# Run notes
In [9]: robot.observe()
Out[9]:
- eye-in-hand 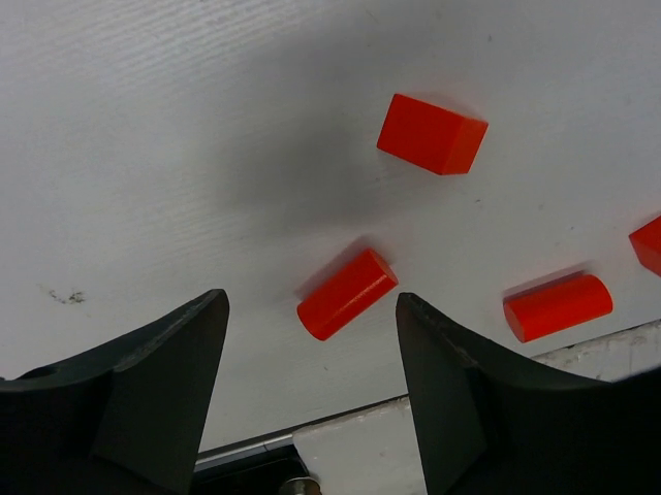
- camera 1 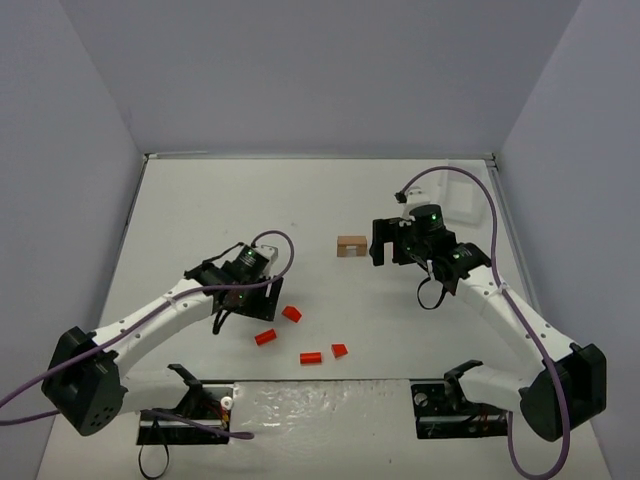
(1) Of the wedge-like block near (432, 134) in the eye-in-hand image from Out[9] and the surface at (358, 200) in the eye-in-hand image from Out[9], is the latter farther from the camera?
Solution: Yep.
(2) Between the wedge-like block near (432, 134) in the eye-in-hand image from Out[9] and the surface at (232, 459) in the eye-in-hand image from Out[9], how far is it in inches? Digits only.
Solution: 9.9
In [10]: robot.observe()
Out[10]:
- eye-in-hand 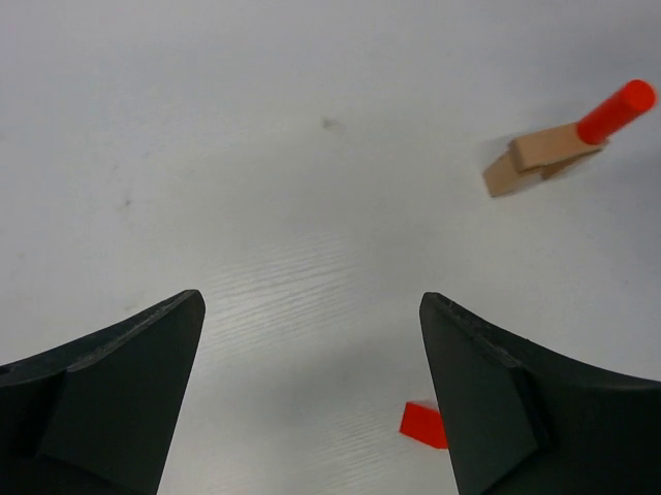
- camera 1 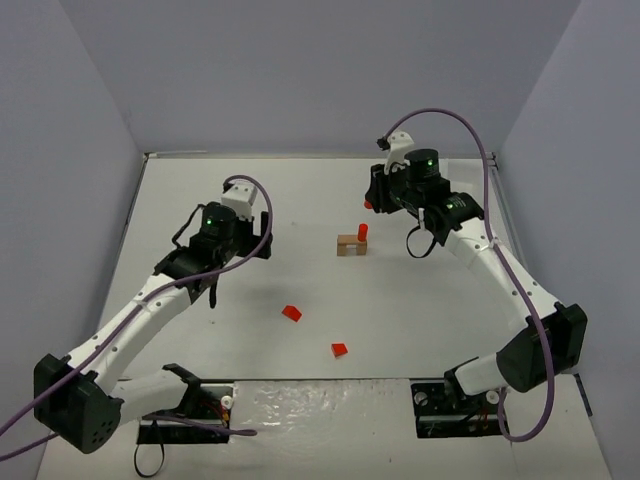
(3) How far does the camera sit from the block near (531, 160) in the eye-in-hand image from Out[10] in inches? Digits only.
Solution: 12.1
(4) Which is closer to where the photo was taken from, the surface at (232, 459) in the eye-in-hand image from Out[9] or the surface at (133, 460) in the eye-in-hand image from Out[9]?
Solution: surface at (133, 460) in the eye-in-hand image from Out[9]
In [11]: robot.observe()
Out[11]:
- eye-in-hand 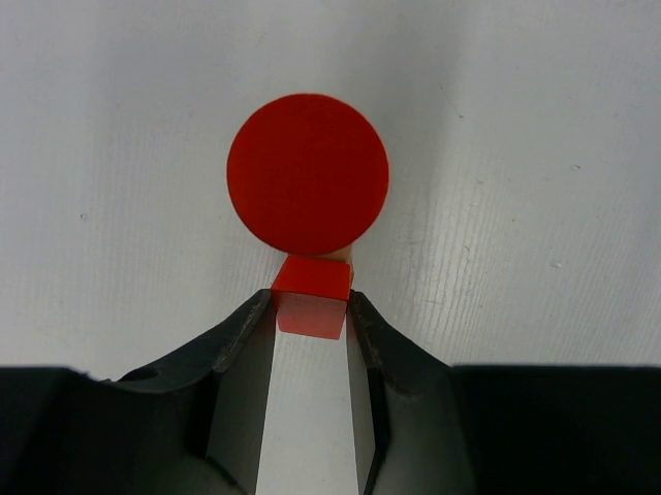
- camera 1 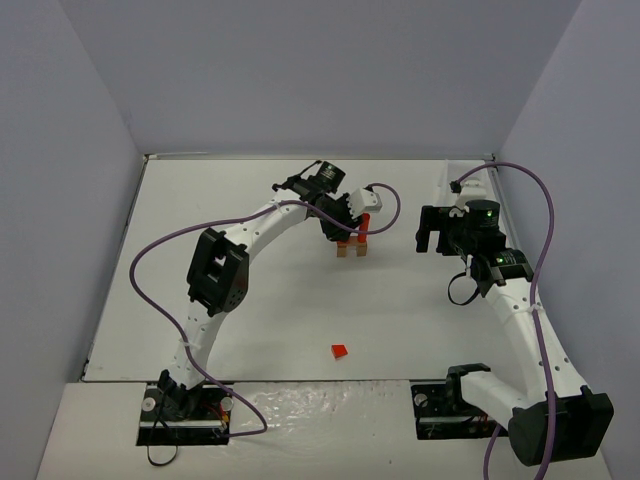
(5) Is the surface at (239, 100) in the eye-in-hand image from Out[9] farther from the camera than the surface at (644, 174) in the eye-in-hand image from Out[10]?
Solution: Nope.
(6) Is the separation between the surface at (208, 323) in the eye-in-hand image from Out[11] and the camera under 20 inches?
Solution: Yep.
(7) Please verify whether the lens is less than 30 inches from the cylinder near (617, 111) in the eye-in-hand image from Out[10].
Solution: Yep.
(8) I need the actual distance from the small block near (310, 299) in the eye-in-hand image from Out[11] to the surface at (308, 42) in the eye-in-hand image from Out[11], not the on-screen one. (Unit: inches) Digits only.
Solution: 5.6
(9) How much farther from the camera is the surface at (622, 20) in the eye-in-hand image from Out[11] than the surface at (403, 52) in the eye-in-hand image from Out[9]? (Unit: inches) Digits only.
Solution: 1.2
